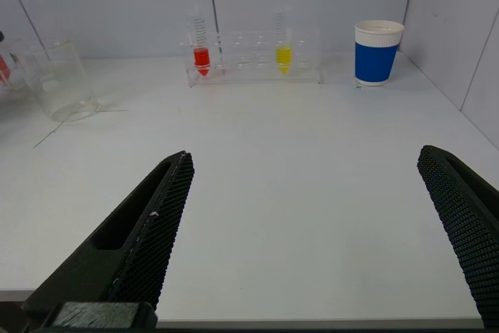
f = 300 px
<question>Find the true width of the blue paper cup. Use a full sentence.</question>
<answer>The blue paper cup measures 0.063 meters across.</answer>
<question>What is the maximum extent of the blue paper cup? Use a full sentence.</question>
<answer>The true length of the blue paper cup, not its pixel size, is 0.111 meters.</answer>
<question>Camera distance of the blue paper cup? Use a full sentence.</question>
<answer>The camera's distance to the blue paper cup comes out to 0.456 meters.</answer>
